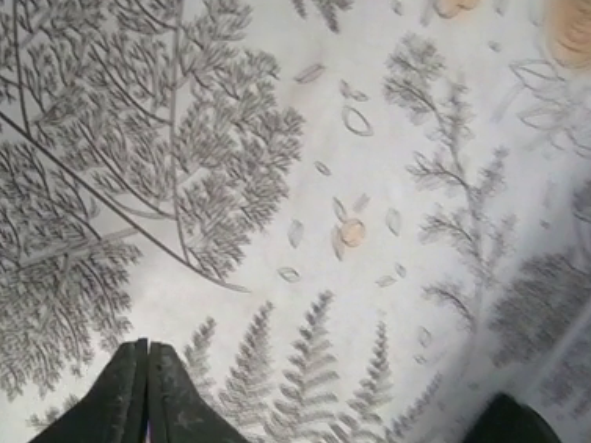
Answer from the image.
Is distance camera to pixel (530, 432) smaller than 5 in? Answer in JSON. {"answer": false}
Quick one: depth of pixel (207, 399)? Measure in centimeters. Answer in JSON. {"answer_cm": 18.9}
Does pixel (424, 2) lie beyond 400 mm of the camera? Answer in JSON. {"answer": false}
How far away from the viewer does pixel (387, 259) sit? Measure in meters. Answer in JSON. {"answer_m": 0.206}
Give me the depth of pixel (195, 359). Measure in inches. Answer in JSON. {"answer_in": 7.1}
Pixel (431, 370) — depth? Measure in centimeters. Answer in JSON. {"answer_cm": 24.3}
